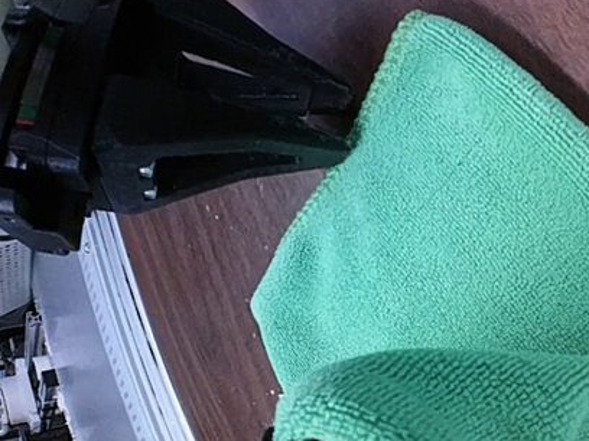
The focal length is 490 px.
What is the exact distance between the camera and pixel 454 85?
0.411ft

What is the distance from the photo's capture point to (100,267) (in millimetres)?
410

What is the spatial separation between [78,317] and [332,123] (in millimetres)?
450

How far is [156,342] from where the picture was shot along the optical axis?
0.33 metres

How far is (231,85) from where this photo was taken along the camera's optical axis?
0.17m

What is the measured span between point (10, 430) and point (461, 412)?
1115 mm

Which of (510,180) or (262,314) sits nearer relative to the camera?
(510,180)

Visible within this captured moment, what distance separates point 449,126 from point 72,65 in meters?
0.10

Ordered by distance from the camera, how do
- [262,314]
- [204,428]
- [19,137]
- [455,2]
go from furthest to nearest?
[204,428]
[262,314]
[455,2]
[19,137]

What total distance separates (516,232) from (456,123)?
34 millimetres

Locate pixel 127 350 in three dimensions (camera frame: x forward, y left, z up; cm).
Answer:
(38.2, 13.8, -11.0)

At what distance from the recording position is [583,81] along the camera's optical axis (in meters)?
0.10

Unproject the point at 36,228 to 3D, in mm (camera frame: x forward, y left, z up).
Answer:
(116, 67, -3)

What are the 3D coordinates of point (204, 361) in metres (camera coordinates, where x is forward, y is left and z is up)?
(0.276, 0.052, -0.083)

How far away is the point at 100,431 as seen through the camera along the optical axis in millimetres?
527

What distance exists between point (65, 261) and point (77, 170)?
1.580 ft

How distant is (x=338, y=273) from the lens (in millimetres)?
168

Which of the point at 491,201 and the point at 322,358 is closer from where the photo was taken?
the point at 491,201

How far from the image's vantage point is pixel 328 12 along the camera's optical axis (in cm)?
16.7

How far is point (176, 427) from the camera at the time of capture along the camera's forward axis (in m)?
0.33

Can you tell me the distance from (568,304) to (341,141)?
0.08 m

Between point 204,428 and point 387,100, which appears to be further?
point 204,428

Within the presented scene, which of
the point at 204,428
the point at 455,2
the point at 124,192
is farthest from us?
the point at 204,428
